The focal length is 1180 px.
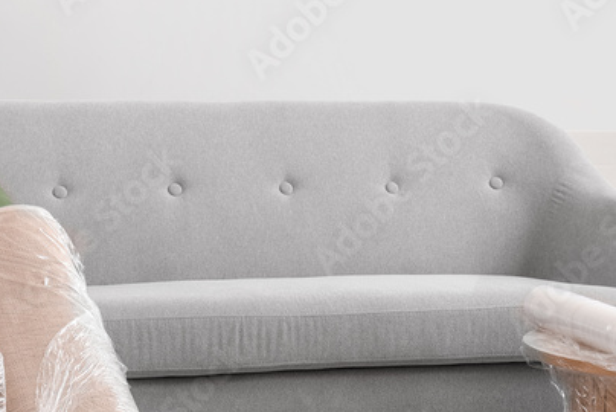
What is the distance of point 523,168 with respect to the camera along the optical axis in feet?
8.83

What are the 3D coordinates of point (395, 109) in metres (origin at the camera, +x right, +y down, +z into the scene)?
(0.20, -0.22, 2.70)

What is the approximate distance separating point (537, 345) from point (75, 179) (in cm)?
110

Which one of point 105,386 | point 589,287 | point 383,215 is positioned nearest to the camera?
point 105,386

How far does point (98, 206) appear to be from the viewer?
8.01ft

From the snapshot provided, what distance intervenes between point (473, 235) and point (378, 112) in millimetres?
350

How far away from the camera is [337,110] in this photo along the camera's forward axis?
8.75ft

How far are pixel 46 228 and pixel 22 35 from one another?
5.96 ft

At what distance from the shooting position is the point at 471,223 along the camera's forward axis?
8.61ft

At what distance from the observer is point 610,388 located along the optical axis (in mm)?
1694

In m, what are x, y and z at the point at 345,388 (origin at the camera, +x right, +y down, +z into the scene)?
(0.06, 0.32, 2.05)

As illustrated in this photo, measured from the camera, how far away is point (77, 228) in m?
2.41

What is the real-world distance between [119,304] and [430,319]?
21.0 inches

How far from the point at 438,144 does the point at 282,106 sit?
36 cm

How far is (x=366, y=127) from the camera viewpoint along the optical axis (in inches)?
104

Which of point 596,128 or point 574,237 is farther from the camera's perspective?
point 596,128

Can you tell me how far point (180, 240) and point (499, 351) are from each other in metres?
0.75

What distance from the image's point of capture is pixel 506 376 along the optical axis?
6.87 feet

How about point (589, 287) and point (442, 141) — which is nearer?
point (589, 287)

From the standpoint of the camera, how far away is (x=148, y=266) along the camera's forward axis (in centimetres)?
244

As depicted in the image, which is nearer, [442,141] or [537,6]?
[442,141]

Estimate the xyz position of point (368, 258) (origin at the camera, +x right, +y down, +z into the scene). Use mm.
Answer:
(129, 114, 2561)

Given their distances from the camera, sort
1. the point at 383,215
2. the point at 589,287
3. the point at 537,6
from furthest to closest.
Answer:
1. the point at 537,6
2. the point at 383,215
3. the point at 589,287
